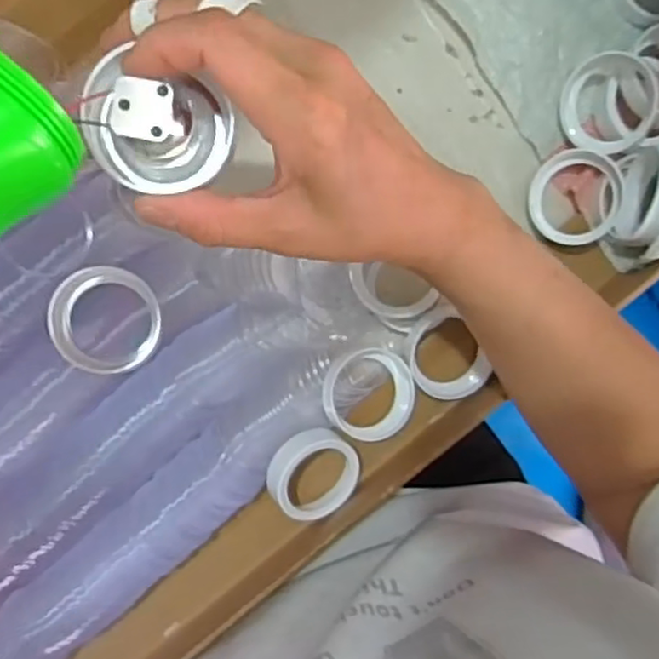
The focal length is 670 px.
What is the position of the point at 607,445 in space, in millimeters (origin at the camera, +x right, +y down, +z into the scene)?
(136, 57, 317)

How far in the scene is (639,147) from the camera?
402mm

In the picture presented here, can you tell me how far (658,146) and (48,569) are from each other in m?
0.41

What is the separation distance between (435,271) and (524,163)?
17.1 centimetres

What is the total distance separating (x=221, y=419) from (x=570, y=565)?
0.20m

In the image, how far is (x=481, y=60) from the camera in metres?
0.41

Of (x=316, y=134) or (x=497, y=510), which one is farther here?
(x=497, y=510)

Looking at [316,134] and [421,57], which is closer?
[316,134]

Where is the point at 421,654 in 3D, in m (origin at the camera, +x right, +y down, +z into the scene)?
(0.040, 0.143, 0.283)

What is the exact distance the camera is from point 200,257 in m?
0.38

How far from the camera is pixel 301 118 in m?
0.23

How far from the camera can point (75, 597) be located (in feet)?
1.19

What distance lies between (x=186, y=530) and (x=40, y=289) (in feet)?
0.50

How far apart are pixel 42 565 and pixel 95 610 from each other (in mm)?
39

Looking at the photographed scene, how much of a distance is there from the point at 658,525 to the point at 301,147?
0.753 ft

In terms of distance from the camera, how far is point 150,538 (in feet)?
1.21

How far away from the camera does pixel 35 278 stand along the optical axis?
0.36m

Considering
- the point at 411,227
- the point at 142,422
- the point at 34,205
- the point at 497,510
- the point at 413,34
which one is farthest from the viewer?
the point at 497,510

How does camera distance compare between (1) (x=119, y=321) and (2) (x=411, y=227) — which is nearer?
(2) (x=411, y=227)

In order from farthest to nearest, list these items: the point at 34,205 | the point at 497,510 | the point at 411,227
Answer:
the point at 497,510 > the point at 411,227 > the point at 34,205

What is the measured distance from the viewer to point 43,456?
369 mm

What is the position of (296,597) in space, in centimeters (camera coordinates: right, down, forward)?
(-1.9, 15.6, 38.1)

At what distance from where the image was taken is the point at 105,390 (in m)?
0.37
